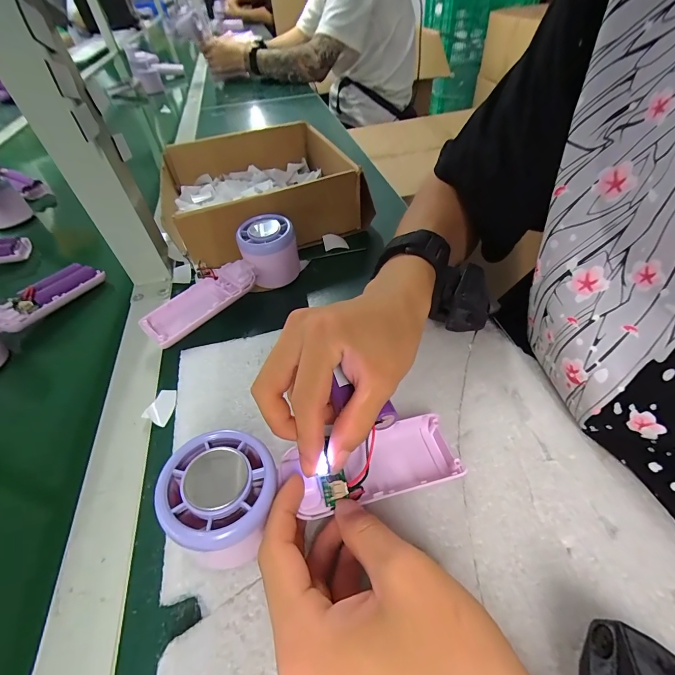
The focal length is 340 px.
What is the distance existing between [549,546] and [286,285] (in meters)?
0.294

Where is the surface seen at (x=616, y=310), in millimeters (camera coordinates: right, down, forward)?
(159, -15, 195)

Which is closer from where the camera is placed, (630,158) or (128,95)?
(630,158)

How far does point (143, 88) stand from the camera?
1.001 metres

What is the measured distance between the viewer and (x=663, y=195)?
16.1cm

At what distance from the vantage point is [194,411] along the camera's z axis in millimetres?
254

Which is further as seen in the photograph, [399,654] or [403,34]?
[403,34]

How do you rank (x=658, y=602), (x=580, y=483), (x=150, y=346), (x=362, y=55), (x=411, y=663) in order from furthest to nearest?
(x=362, y=55) → (x=150, y=346) → (x=580, y=483) → (x=658, y=602) → (x=411, y=663)

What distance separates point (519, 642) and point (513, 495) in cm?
6.7

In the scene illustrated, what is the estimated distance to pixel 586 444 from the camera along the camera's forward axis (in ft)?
0.715

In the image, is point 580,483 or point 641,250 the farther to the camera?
point 580,483

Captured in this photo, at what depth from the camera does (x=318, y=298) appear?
35.4 centimetres

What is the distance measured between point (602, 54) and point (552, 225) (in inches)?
3.22

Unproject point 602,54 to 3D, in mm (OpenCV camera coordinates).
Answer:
(131, -140, 168)

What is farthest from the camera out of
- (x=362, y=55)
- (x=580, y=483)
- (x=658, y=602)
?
(x=362, y=55)

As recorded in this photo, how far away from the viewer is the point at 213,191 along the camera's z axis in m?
0.453

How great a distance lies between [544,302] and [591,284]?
0.030 metres

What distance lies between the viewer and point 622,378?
0.194 m

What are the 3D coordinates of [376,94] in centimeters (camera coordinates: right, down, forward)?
(12.8, -78.5, 110.4)

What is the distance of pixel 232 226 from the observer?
35.5 centimetres

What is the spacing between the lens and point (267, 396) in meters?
0.192

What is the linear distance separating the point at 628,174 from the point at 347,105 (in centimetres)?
118.2
